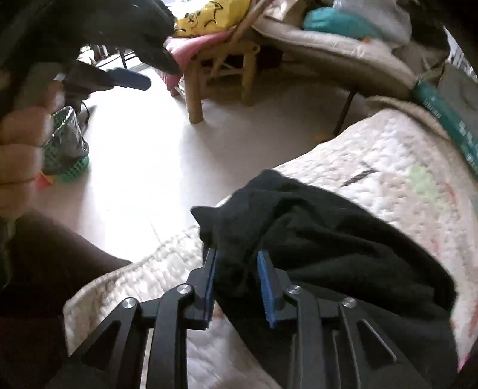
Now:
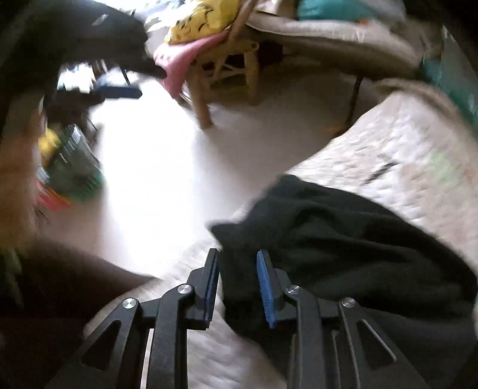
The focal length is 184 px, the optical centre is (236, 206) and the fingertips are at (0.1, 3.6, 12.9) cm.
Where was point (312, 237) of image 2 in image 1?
[294, 228]
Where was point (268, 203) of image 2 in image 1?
[251, 193]
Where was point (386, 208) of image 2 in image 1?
[363, 209]
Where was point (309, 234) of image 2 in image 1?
[290, 226]
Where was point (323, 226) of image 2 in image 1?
[304, 218]
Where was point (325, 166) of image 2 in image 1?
[307, 167]
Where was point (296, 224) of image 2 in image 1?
[278, 215]
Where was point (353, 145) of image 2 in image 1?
[336, 151]
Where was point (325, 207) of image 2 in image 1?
[306, 202]
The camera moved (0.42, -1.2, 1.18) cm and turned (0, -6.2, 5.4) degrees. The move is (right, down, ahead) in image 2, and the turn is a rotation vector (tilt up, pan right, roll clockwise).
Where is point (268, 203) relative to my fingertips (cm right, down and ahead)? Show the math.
Same point in image 1: (251, 193)
Lens distortion: small
Corrected for the turn = (251, 193) rotated by (0, 6.2, -5.4) degrees = (270, 190)
Disparity in y = 190 - 203 = -13 px
Pixels from centre = 190 - 206 = -16 px
Depth = (focal length · move down - pixels from centre · move ahead) / disparity = (184 · (-1.2) - (-16) · 1.18) / (-13) = (-220.8 - (-18.88)) / (-13) = -201.92 / (-13) = 15.5 cm
Right of the camera = (x - centre x) · depth / focal length = (268 - 236) · 15.5 / 184 = 2.7 cm
Down from the camera = (y - centre y) · depth / focal length = (203 - 206) · 15.5 / 184 = -0.3 cm
Offset = (right, down, depth) - fingertips = (2.7, -0.3, 15.5) - (0.1, 3.6, 12.9) = (2.6, -3.9, 2.6) cm
Between the fingers? no
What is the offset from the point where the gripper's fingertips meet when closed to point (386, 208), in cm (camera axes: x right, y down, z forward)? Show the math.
Same point in image 1: (363, 209)
Lens distortion: too large to triangulate
Depth ≈ 12.0 cm
Right of the camera ≈ 13.1 cm
Down from the camera ≈ 0.2 cm
Offset = (right, down, depth) - fingertips = (13.1, 0.2, 12.0) - (0.1, 3.6, 12.9) = (13.0, -3.4, -0.9) cm
Between the fingers? no
